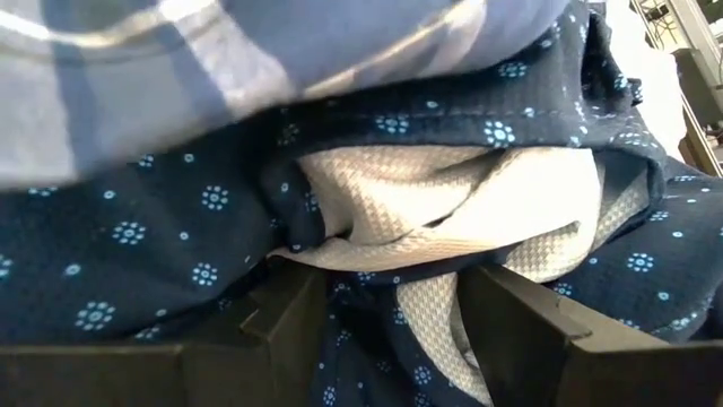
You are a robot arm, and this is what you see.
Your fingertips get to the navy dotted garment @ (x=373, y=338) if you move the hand 1 centimeter to the left, 2 centimeters down and 1 centimeter back.
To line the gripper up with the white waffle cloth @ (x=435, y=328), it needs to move 1 centimeter to the right.
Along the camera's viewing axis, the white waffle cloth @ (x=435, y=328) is 9 centimeters out.
